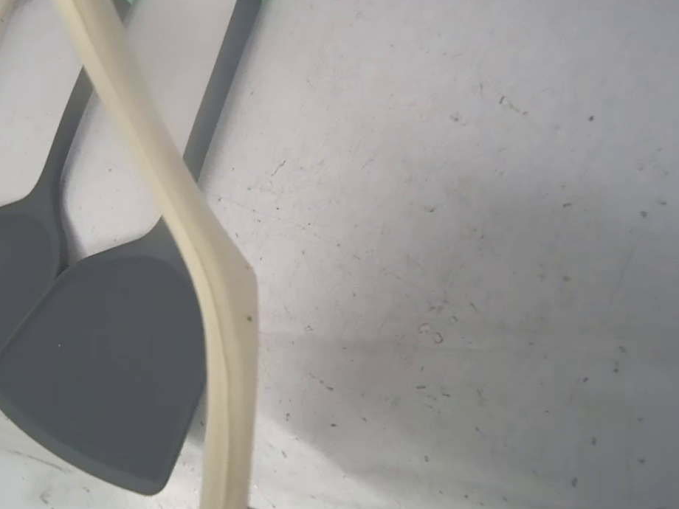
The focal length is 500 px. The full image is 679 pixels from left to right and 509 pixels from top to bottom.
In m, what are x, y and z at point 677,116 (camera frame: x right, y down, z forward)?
(0.104, -0.042, 0.197)

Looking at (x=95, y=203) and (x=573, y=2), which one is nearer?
(x=573, y=2)

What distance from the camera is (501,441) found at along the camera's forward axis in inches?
7.35

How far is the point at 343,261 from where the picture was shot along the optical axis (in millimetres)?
208

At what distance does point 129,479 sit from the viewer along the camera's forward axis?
0.171 m

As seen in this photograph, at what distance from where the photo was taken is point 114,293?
0.681ft

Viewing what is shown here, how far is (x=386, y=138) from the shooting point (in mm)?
214

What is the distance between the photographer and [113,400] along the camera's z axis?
0.185 metres

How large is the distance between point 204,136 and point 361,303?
0.334 feet

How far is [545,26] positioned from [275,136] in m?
0.106

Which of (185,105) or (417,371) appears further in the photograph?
(185,105)

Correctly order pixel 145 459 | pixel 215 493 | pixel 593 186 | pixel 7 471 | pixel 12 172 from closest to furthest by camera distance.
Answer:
pixel 215 493
pixel 145 459
pixel 593 186
pixel 7 471
pixel 12 172

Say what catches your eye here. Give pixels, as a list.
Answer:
- spatula (128, 68)

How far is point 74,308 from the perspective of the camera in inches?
8.09

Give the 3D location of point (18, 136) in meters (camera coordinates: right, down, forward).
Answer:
(-0.191, -0.067, 0.259)

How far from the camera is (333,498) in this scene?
192 mm

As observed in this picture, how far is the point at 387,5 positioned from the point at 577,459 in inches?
6.83
